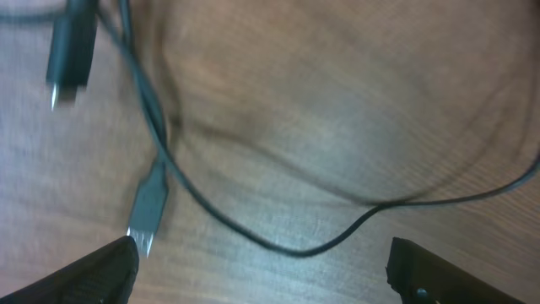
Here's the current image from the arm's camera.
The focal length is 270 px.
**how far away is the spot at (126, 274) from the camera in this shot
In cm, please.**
8.7

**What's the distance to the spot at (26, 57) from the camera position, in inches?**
4.0

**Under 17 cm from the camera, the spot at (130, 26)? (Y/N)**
Y

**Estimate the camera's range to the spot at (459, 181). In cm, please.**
18.1

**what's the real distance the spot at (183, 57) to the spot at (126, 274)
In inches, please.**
3.3

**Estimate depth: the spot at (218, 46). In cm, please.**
11.6

